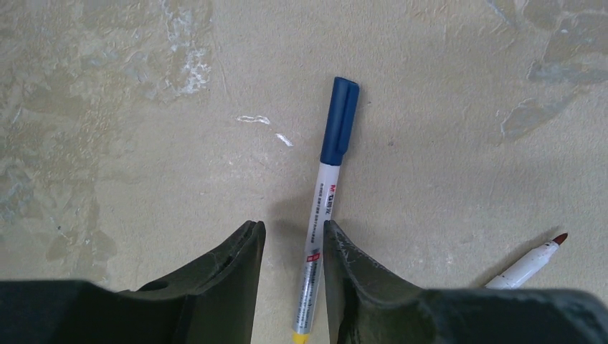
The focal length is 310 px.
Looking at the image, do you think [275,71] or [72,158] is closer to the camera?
[275,71]

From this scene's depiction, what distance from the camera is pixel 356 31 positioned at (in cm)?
14.7

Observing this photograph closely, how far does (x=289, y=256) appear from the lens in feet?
0.552

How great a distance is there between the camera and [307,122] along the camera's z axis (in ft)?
0.513

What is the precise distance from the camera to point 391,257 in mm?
161

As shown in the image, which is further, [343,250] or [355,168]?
[355,168]

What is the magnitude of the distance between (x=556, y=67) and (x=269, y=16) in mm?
135

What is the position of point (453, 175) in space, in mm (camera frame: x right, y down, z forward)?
(71, 0, 151)

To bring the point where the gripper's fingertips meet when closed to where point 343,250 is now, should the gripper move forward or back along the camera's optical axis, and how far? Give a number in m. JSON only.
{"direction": "back", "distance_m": 0.047}

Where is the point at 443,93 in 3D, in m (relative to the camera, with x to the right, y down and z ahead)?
(0.064, -0.039, 0.146)

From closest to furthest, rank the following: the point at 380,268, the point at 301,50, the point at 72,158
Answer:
the point at 380,268 → the point at 301,50 → the point at 72,158

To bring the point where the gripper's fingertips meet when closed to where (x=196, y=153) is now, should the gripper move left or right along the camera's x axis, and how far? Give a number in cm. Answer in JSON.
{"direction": "left", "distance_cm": 5.3}

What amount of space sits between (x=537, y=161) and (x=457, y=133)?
0.129ft

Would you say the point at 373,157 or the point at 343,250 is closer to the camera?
the point at 343,250

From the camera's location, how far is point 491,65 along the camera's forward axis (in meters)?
0.141

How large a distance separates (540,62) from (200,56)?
0.534ft

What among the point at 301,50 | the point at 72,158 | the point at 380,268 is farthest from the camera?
the point at 72,158

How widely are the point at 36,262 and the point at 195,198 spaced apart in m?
0.117

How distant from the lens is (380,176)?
0.511ft

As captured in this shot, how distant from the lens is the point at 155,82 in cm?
16.4

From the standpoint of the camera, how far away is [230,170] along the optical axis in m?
0.165

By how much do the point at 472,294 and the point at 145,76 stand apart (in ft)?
0.592

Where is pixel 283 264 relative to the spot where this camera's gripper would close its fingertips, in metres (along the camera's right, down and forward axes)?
(-0.006, 0.025, 0.021)

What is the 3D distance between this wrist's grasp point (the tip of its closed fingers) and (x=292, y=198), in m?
0.019

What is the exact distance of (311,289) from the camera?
161mm

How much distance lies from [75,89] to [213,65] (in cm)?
8.2

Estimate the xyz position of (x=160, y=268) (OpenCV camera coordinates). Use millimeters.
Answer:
(-87, 55, 180)
